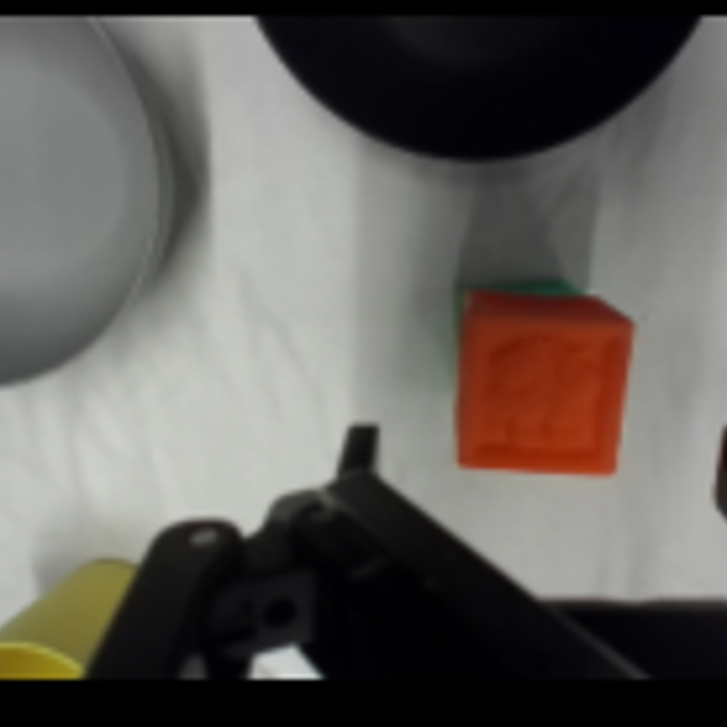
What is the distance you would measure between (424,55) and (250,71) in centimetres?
7.8

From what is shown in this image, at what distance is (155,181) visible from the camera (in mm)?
246

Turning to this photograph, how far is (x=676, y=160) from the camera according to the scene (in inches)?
10.94

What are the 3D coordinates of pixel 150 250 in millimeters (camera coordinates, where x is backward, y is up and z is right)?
(-256, 44, -82)

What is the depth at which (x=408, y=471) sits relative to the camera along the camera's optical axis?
334mm

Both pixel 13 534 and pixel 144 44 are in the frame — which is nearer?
pixel 144 44

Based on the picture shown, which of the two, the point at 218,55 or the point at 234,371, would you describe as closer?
the point at 218,55

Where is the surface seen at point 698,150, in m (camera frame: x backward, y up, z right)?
(-0.275, 0.097, 0.152)

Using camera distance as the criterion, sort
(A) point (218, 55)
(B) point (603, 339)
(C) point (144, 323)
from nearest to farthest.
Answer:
(B) point (603, 339), (A) point (218, 55), (C) point (144, 323)

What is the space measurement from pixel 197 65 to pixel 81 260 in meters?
0.109

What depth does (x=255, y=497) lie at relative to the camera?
1.140ft

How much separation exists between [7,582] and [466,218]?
322 mm

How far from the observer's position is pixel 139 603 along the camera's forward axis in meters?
0.090

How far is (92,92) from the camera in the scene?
11.89 inches

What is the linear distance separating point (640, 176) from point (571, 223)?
0.037m

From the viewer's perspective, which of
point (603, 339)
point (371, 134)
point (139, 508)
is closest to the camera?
point (603, 339)

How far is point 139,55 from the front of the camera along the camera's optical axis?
29.4 centimetres

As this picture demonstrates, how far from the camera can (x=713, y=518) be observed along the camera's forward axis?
1.059 feet

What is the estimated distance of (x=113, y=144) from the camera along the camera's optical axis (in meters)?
0.307

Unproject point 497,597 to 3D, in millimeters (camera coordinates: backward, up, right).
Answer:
(-80, -30, 17)

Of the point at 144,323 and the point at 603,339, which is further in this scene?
the point at 144,323

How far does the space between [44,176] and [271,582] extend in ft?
0.920

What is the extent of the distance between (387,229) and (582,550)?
7.86 inches
